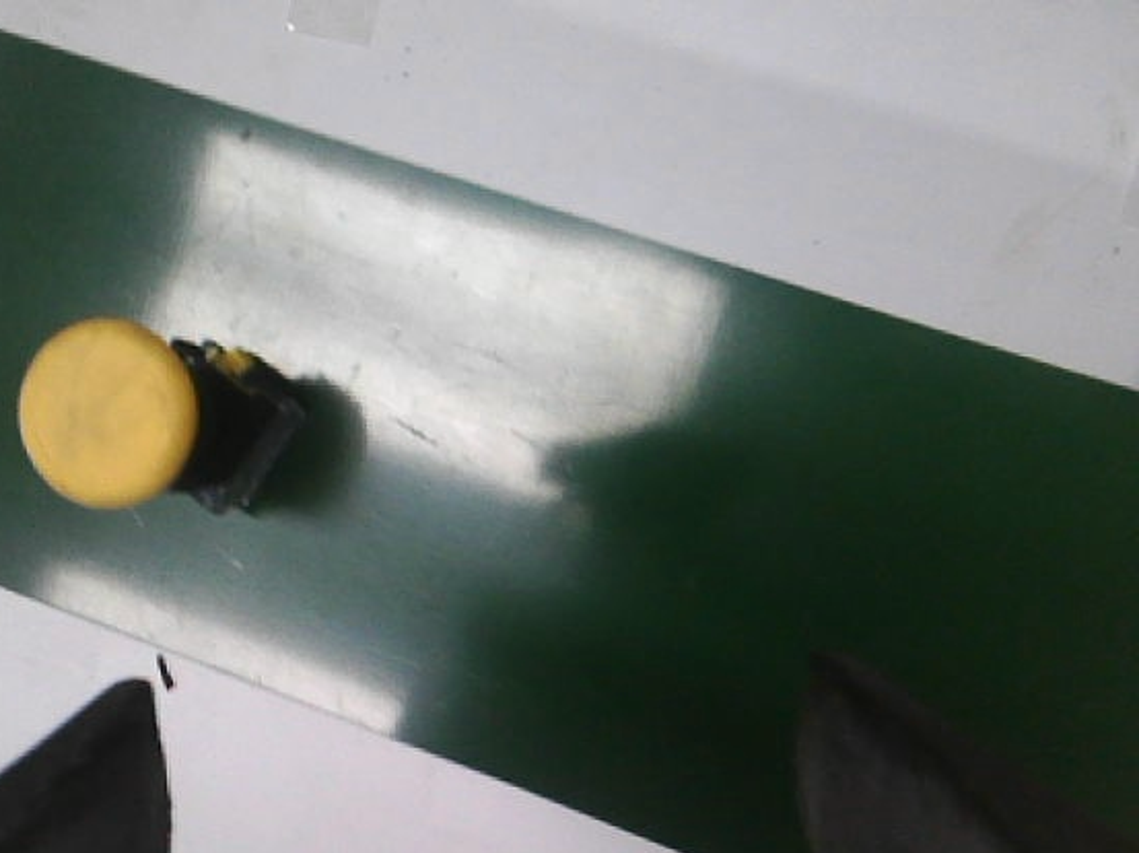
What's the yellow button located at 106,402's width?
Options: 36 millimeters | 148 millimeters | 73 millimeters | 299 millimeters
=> 36 millimeters
